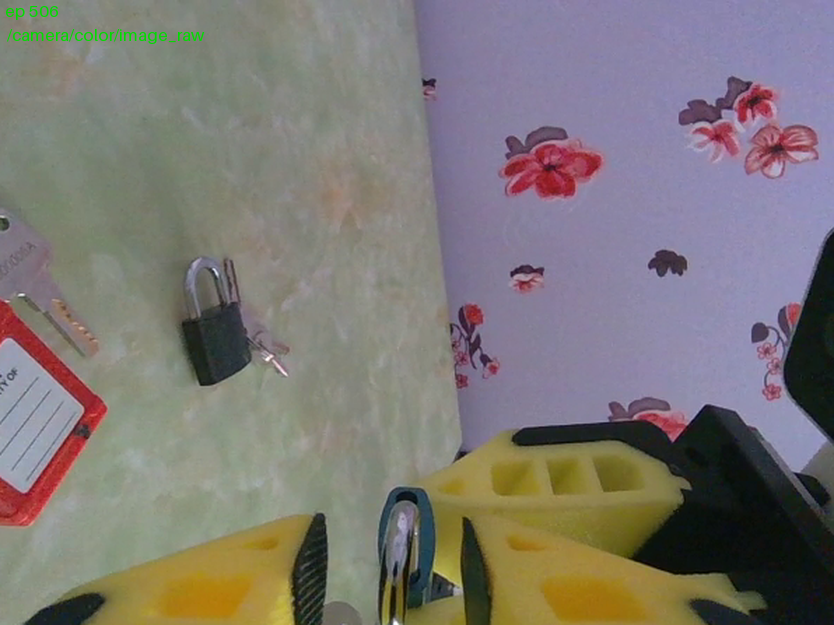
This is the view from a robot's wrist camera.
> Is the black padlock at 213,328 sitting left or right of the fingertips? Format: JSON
{"value": "left"}
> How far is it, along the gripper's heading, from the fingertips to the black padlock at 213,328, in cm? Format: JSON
{"value_cm": 12.8}
